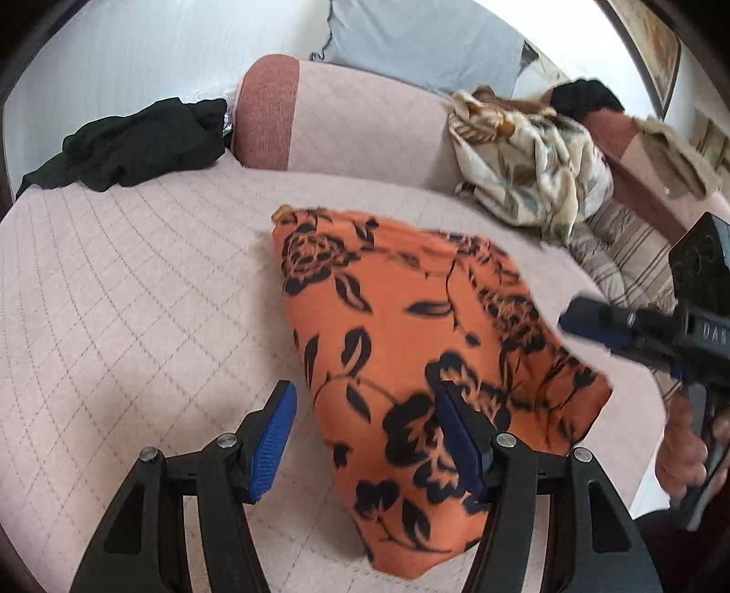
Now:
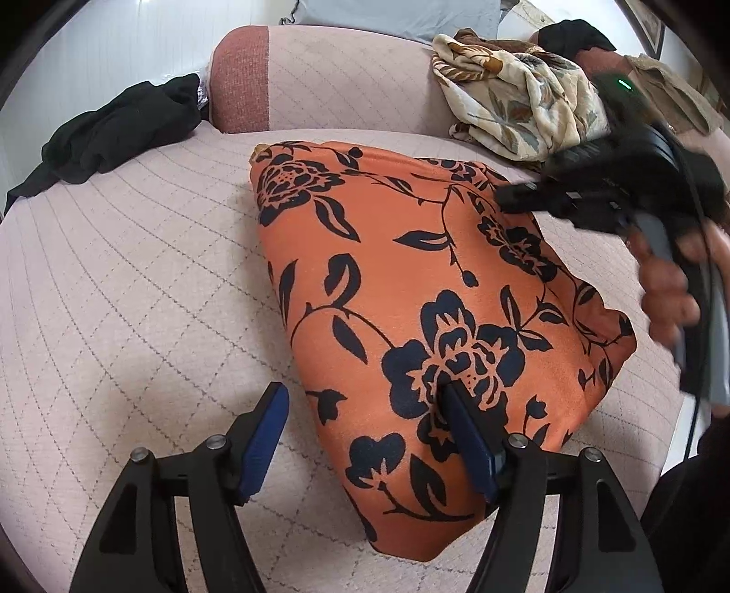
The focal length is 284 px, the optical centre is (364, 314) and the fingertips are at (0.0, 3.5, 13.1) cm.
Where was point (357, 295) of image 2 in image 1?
[368, 364]
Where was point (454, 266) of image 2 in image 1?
[457, 329]
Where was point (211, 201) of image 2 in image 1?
[233, 246]
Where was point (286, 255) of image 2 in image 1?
[310, 328]
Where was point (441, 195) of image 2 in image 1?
[446, 267]
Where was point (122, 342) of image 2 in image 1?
[148, 378]
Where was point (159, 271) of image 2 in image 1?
[184, 312]
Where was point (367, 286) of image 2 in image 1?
[377, 355]
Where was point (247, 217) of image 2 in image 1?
[267, 270]
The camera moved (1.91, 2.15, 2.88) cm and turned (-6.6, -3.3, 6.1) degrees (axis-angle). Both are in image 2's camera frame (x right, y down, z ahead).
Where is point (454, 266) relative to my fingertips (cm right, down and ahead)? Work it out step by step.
Same point in image 1: (457, 329)
Lens distortion: too large to triangulate
Depth by eye ≈ 14.6 cm
Right of the camera ≈ 4.8 cm
Down from the camera ≈ -2.6 cm
From the fingertips = (right, down, depth) - fingertips = (4.8, -2.6, 14.6) - (0.0, 3.5, 13.1) = (4.8, -6.1, 1.5) cm
Between the fingers? no
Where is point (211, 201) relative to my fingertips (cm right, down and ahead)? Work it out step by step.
Same point in image 1: (233, 246)
Lens distortion: too large to triangulate
Depth by eye ≈ 22.1 cm
Right of the camera ≈ -14.2 cm
Down from the camera ≈ -10.5 cm
From the fingertips = (right, down, depth) - fingertips = (-14.2, -10.5, 22.1) - (0.0, 3.5, 13.1) = (-14.2, -14.0, 9.0) cm
Between the fingers? no
